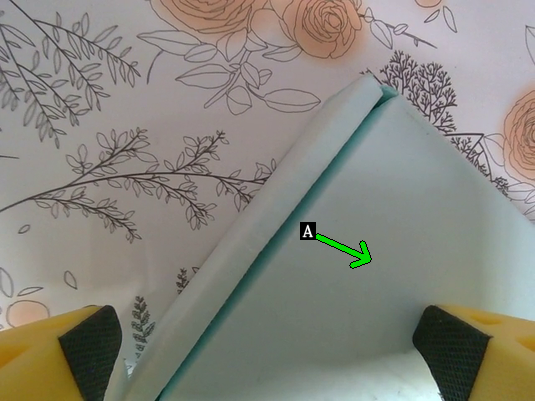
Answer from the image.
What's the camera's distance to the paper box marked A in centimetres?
8.2 centimetres.

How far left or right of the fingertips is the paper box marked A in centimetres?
2.3 centimetres to the right.

